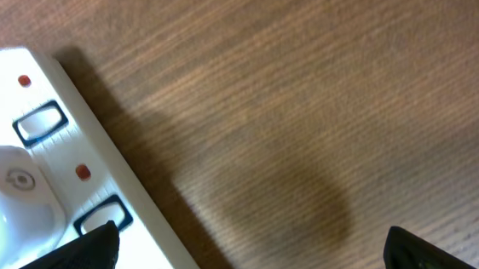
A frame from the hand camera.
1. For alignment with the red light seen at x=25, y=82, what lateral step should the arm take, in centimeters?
10.6 left
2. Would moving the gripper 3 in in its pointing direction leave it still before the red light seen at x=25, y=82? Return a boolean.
false
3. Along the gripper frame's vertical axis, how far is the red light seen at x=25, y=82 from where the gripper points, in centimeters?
4.2 up
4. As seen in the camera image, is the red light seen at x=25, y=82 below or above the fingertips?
above
